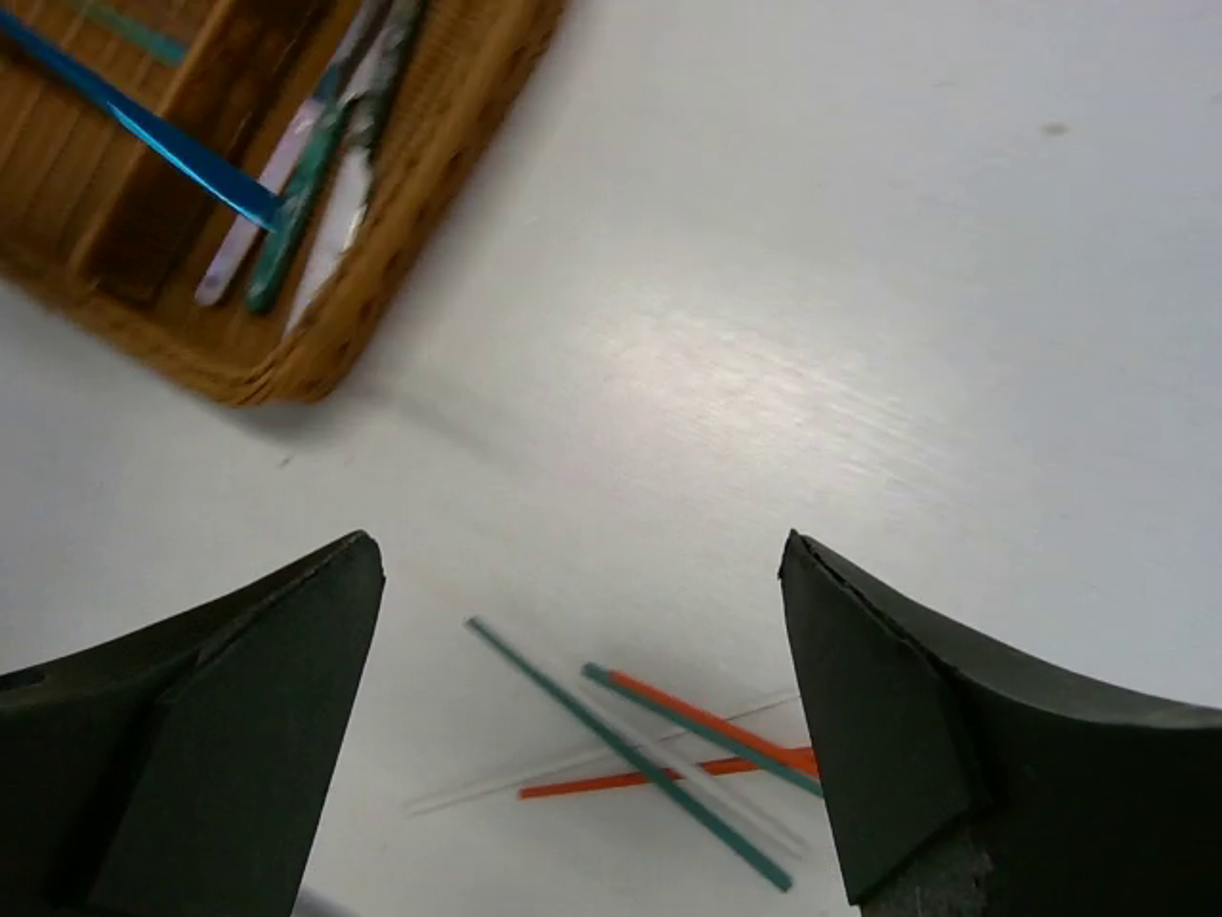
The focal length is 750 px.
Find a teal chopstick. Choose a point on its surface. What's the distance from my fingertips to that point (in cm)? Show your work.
Where the fingertips would meet: at (579, 553), depth ≈ 14.9 cm
Teal chopstick: at (617, 744), depth ≈ 35.1 cm
Forward = object depth - fingertip depth = 35.1 - 14.9 = 20.2 cm
Right of the fingertips ≈ 0.9 cm
Down from the fingertips ≈ 11.2 cm
Total distance = √(forward² + right² + down²) = √(20.2² + 0.9² + 11.2²) = 23.1 cm
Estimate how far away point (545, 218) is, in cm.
37.7
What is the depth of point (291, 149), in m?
0.379
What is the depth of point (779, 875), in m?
0.336
